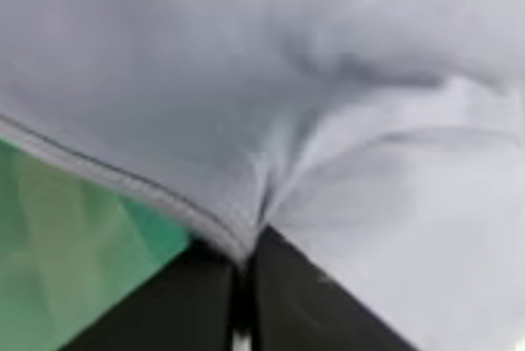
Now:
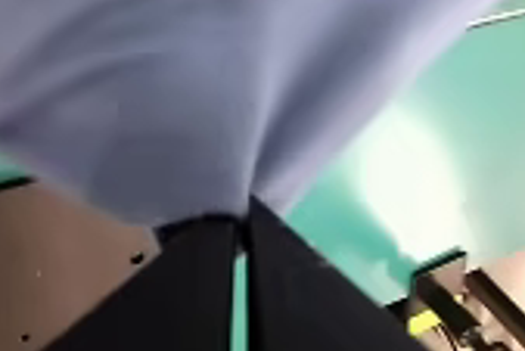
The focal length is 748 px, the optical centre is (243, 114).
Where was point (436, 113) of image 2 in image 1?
out of view
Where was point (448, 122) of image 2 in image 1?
out of view
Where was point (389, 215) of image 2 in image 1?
out of view
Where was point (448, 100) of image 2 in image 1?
out of view
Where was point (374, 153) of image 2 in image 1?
out of view
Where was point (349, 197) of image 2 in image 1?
out of view
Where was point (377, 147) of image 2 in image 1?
out of view
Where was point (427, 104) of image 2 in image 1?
out of view
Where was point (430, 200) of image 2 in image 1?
out of view
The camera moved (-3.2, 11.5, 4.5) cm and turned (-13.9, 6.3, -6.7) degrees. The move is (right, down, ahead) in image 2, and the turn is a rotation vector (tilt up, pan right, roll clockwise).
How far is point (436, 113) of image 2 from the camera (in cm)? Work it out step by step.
Same point in image 1: out of view, so can't triangulate
Depth by eye: about 39.1 cm
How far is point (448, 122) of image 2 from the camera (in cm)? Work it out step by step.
Same point in image 1: out of view, so can't triangulate
Depth by eye: about 39.8 cm
